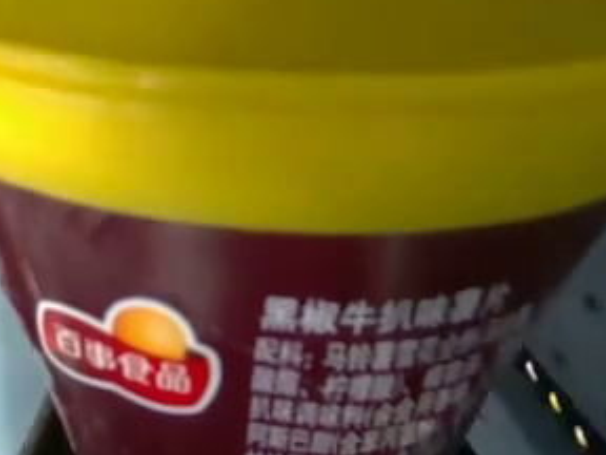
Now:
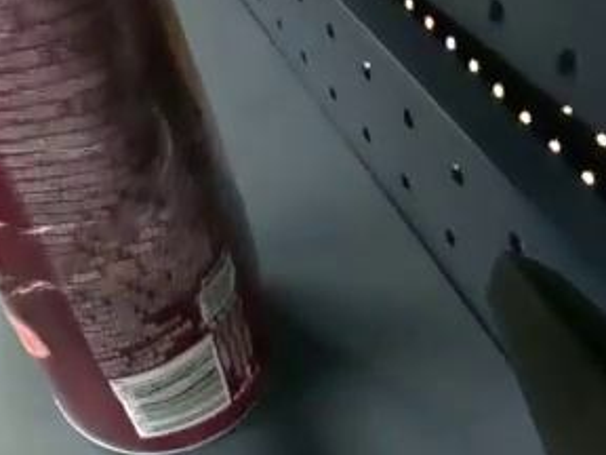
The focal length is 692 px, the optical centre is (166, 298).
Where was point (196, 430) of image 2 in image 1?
out of view
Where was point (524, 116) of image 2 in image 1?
[575, 434]
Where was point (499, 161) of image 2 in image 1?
out of view
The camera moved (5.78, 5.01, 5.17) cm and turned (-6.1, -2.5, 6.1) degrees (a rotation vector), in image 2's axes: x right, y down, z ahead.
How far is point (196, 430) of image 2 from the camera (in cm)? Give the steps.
Same point in image 1: out of view, so can't triangulate
Estimated depth ≈ 18.1 cm
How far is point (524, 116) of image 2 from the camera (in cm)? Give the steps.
Same point in image 1: (575, 434)
Lens distortion: small
Corrected for the turn = (575, 434) rotated by (6.1, 2.5, -6.1) degrees = (620, 315)
Parallax in y = 315 - 116 = 199 px
Pixels from centre = 315 - 298 = 17 px
Depth = (focal length × move down - pixels from centre × move ahead) / parallax = (692 × 5.01 - 17 × 5.17) / 199 = (3466.92 - 87.89) / 199 = 3379.03 / 199 = 17.0 cm
